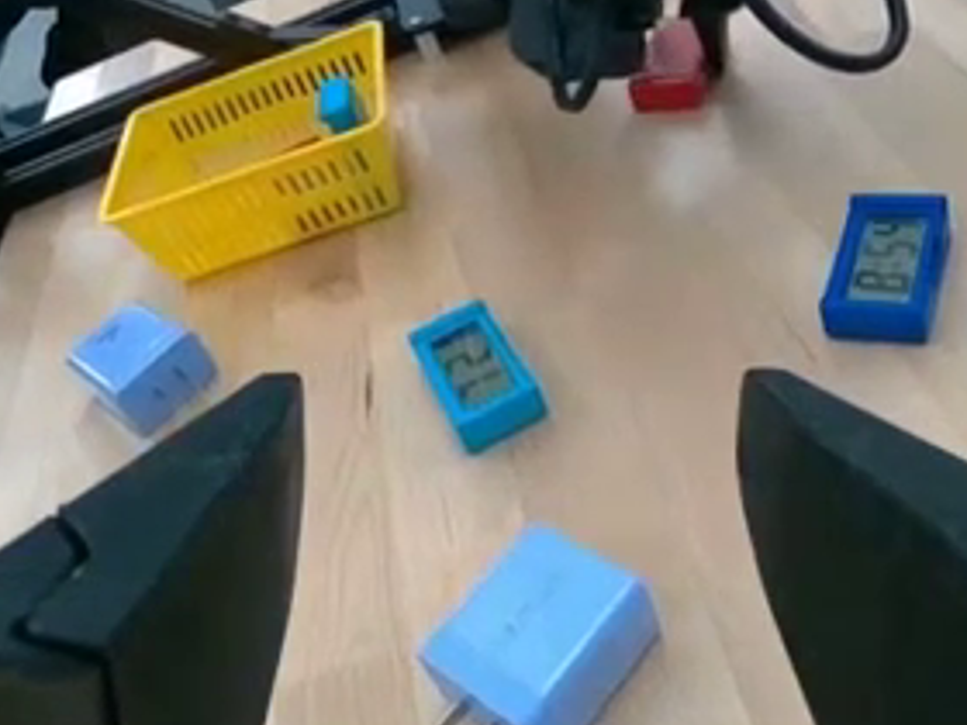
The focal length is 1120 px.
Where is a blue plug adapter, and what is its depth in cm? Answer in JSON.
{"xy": [526, 657], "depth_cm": 31.3}
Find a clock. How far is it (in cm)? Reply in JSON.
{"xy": [889, 271], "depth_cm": 39.6}
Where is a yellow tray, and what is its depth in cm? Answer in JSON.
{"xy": [236, 184], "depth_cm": 53.9}
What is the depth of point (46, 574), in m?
0.066
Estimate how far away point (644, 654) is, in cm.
33.0
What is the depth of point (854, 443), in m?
0.087
